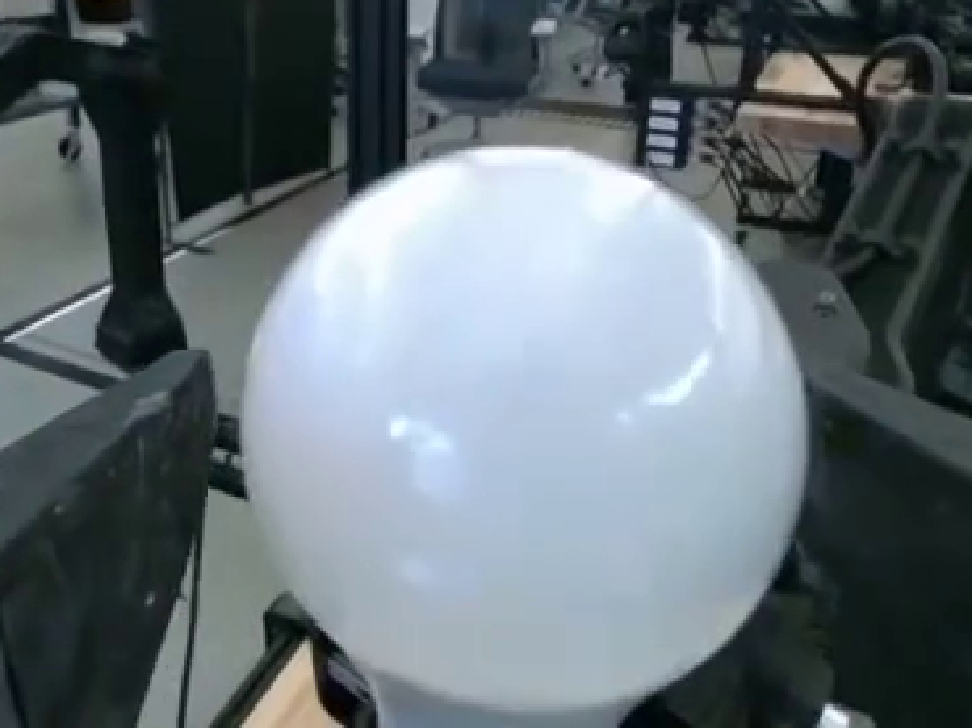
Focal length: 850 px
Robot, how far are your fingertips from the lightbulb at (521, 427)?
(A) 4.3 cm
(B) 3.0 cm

B

